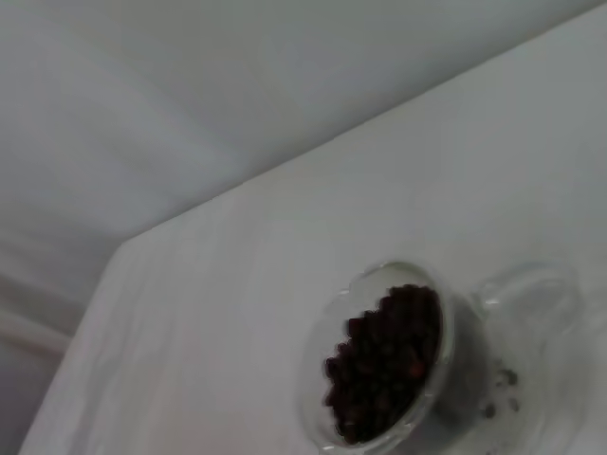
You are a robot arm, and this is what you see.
Q1. camera to the spot at x=495, y=191 distance pls
Report lengths in mm.
A1. About 321 mm from the camera.

Q2. What's the camera's distance to the coffee beans at x=383, y=365? Report lengths in mm.
A2. The coffee beans at x=383, y=365 sits about 242 mm away.

Q3. Nearer to camera: the spot at x=536, y=433, or the spot at x=570, y=55?
A3. The nearer one is the spot at x=536, y=433.

Q4. How far from the camera would you say the spot at x=326, y=136 is? Report lengths in mm.
A4. Estimated at 547 mm.

Q5. Is distance camera to the spot at x=524, y=146 smaller than 130 mm? (Y/N)
A5. N

Q6. How far is it from the coffee beans at x=383, y=365 over to the spot at x=495, y=191? Report lengths in mm.
A6. ~132 mm

